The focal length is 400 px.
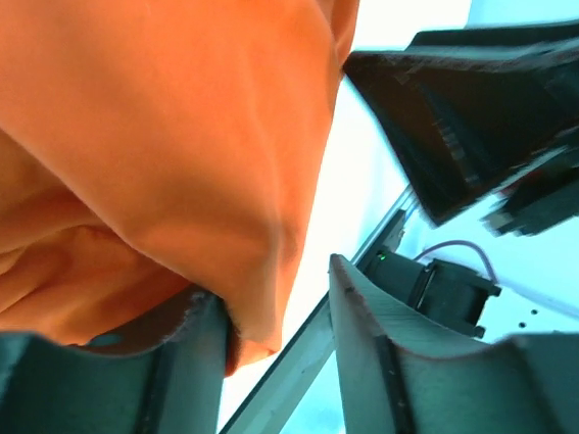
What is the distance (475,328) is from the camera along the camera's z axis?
1.381ft

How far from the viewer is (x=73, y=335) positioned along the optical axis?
126 mm

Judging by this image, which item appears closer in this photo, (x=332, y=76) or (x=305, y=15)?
(x=305, y=15)

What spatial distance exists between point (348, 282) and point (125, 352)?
0.220 feet

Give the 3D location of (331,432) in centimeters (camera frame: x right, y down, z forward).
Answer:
(7.5, 38.4, 70.9)

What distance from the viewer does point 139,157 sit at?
100mm

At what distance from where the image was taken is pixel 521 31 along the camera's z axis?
18.1 cm

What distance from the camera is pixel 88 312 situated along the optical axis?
0.420ft

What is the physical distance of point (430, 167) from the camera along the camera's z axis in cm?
15.9

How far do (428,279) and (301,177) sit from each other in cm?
36.3

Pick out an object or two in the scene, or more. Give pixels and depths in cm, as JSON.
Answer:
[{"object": "orange cloth", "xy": [139, 121], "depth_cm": 9.6}]

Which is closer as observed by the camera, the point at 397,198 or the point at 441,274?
the point at 441,274

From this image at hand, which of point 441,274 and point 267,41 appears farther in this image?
point 441,274

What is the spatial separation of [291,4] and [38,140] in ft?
0.277

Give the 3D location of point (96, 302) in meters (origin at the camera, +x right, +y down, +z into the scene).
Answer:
(-0.063, 0.028, 0.129)

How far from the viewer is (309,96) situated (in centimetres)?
14.7

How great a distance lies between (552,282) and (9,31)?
0.829 metres

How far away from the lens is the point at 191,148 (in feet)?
0.350
